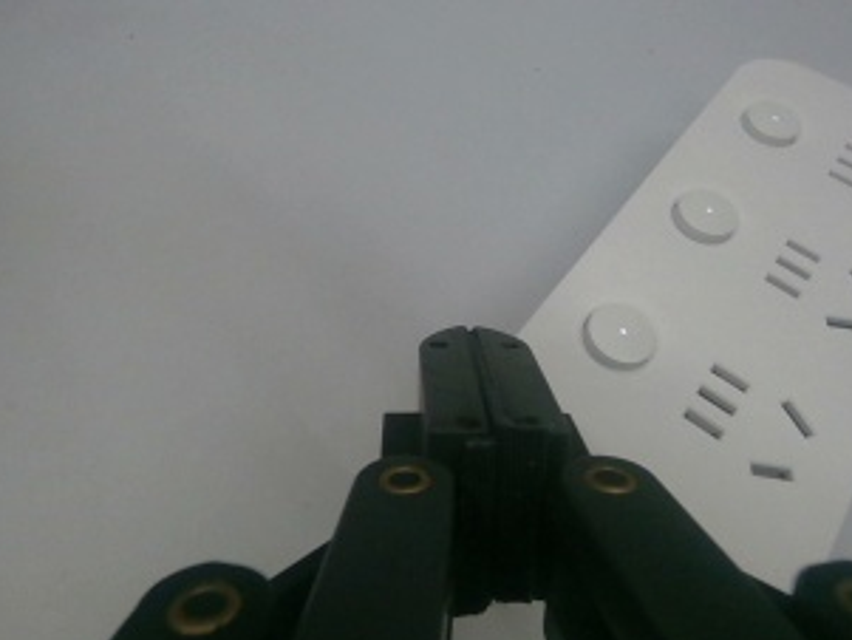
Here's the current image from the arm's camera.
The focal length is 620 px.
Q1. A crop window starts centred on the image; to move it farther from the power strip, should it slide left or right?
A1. Left

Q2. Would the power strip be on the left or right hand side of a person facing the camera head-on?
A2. Left

